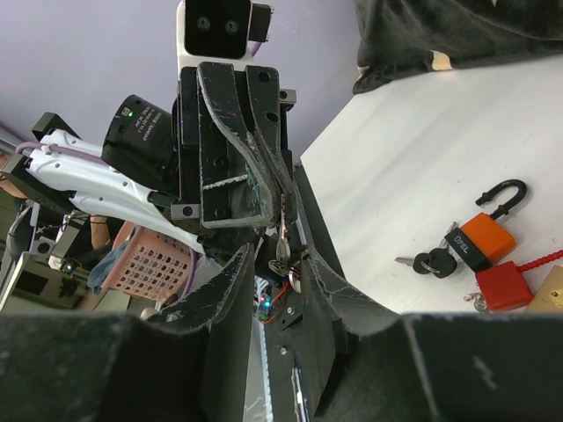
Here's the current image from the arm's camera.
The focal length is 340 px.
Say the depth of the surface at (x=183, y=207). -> 0.211 m
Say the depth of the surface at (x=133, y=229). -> 0.922 m
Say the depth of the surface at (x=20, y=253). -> 0.613 m
